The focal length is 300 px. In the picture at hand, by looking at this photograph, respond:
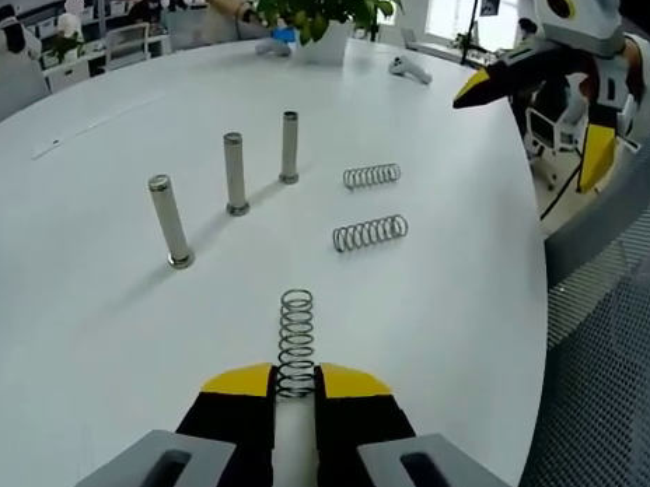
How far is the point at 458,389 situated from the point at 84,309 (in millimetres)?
211

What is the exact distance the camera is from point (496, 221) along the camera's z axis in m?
0.237

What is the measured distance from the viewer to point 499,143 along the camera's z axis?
1.317ft

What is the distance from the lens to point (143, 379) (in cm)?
11.1

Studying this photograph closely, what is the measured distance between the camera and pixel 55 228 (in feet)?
0.553

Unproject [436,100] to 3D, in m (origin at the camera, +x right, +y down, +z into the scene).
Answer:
(0.238, -0.295, 0.536)

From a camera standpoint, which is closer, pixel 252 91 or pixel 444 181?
pixel 444 181

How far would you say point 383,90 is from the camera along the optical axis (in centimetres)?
52.9

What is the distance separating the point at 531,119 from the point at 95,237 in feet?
9.414

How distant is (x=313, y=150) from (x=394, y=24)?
18.422ft

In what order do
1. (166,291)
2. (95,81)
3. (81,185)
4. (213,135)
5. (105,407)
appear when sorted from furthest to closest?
(95,81) → (213,135) → (81,185) → (166,291) → (105,407)

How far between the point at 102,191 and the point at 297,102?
0.302 metres

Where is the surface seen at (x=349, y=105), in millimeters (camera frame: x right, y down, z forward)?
(40, -210, 418)

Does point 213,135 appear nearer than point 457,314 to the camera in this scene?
No

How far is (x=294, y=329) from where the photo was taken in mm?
146

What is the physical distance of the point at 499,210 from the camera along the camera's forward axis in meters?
0.250

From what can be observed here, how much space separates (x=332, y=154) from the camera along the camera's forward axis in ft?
0.938

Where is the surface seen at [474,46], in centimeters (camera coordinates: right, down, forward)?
(148.0, -184.7, 211.2)

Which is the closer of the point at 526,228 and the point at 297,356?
the point at 297,356

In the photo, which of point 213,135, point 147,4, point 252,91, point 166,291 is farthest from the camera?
point 147,4

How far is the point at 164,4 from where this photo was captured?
2.747 meters

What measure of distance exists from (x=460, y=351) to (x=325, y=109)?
357 mm

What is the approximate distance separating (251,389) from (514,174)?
1.260 ft
